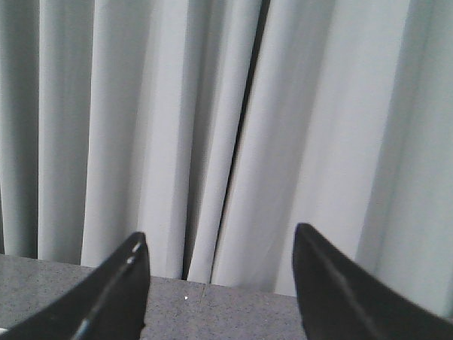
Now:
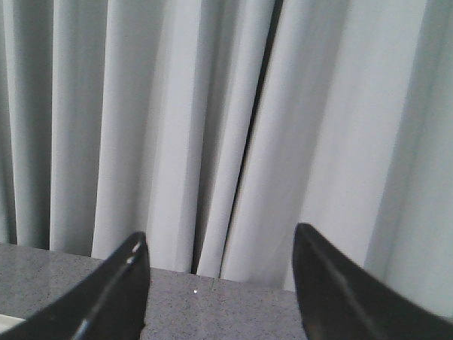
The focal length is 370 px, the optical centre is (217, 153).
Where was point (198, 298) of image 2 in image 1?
[188, 304]
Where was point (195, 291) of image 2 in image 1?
[186, 297]
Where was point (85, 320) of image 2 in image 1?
on the gripper
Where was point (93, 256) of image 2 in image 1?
[82, 264]
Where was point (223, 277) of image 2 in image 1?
[213, 283]
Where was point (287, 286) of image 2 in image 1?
[278, 289]
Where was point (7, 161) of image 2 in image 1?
out of view
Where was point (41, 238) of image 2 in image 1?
[29, 247]
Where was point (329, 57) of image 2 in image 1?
[316, 61]
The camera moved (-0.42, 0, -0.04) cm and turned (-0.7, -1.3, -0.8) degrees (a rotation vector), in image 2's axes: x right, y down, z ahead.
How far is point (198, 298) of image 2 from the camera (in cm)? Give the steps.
In image 1: (188, 304)
Lens distortion: small
Corrected for the turn = (188, 304) rotated by (0.7, 1.3, 0.8) degrees = (194, 298)
Parallax in x = 194 - 198 = -4 px, too small to triangulate
Estimated depth: about 59.9 cm
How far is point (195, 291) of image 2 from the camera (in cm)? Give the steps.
In image 1: (186, 297)
Lens distortion: small
Corrected for the turn = (186, 297) rotated by (0.7, 1.3, 0.8) degrees = (193, 291)
Parallax in x = 193 - 195 = -2 px, too small to triangulate
Estimated depth: about 61.6 cm
